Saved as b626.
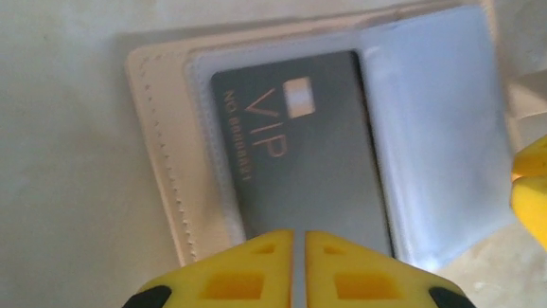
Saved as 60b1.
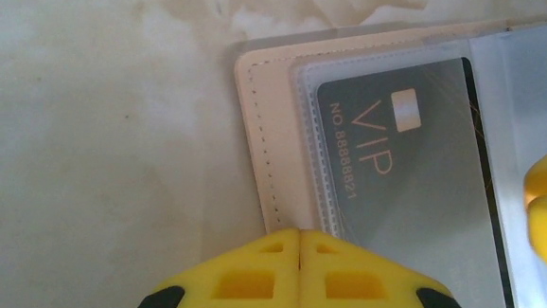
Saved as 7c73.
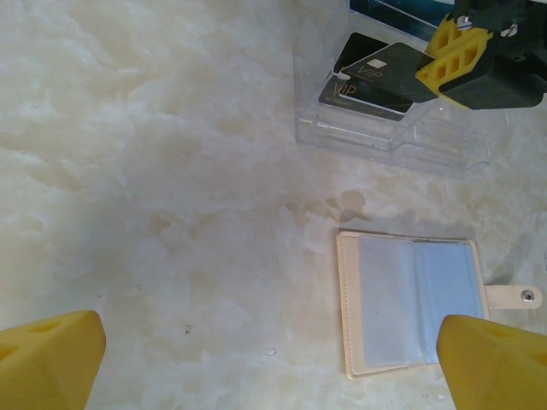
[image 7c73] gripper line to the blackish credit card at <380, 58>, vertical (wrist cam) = up by 64 millimetres
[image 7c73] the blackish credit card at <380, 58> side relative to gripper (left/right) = right
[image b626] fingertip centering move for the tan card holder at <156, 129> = left by 38 millimetres, up by 25 millimetres
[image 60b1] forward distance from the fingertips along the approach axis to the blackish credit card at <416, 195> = 17 millimetres
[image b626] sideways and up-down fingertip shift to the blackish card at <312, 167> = right by 4 millimetres, up by 6 millimetres
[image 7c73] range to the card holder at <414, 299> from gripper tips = 219 millimetres
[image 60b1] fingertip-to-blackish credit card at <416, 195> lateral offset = right by 34 millimetres
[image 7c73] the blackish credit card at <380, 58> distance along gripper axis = 174 millimetres
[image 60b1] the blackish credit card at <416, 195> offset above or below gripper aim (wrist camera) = up by 3 millimetres
